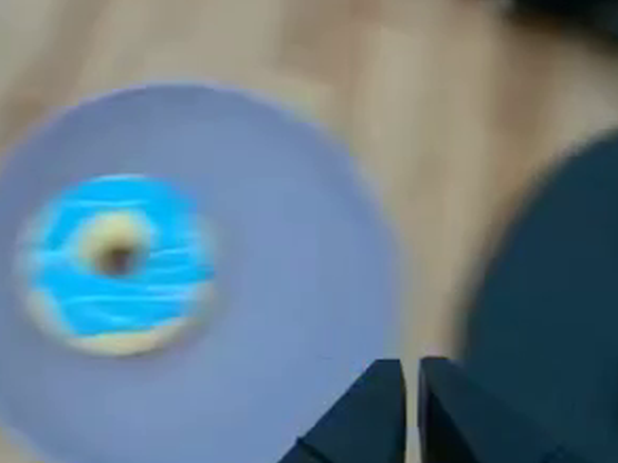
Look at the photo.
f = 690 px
**Is a leftward sweep from the image centre the one that risks meeting the blue-iced donut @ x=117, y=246?**
yes

**Is a rightward sweep from the image centre the one that risks meeting the blue-iced donut?**
no

